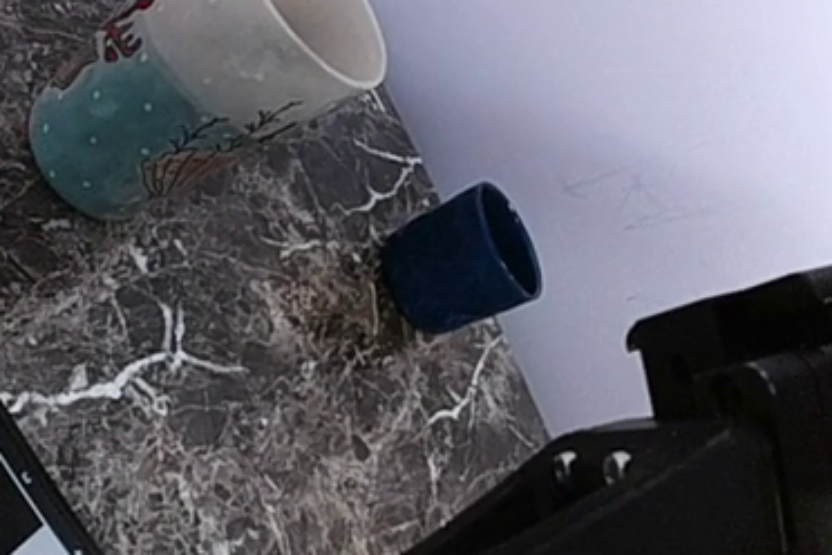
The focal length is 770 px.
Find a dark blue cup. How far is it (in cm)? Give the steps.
Pixel: (459, 262)
Edge pixels: (433, 211), (486, 317)
Size in pixels = √((486 - 433)² + (317 - 211)²) = 119 px
Actual size ≈ 8.2 cm
Distance = focal length · actual size / size in pixels = 770 · 8.2 / 119 = 53.1 cm
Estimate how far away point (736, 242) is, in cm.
65.9
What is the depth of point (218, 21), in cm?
24.9
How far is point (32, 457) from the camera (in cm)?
23.9
